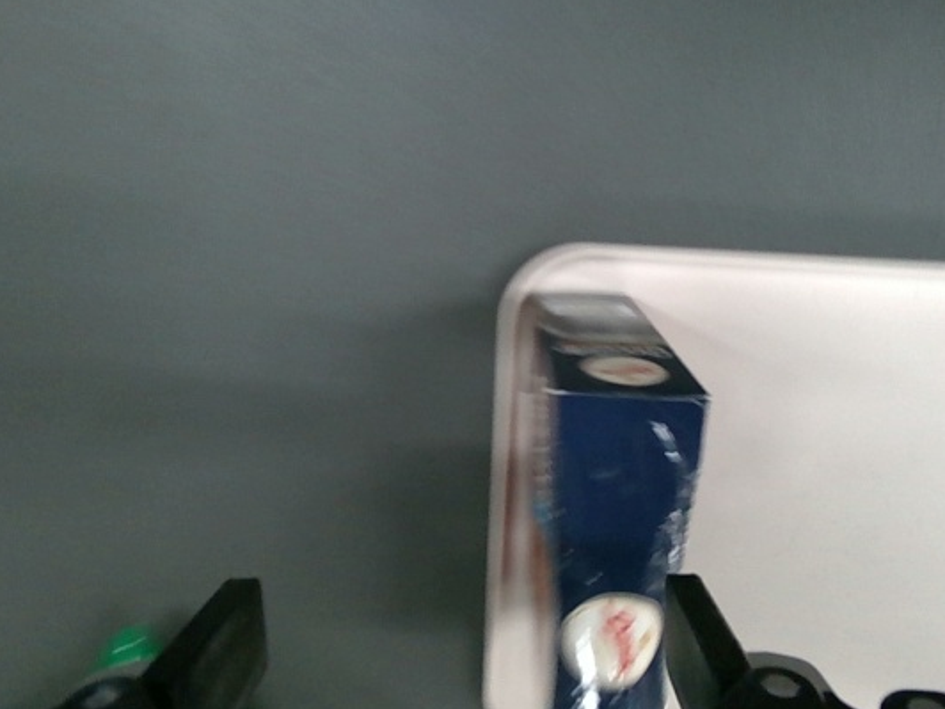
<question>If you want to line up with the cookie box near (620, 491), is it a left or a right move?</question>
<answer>right</answer>
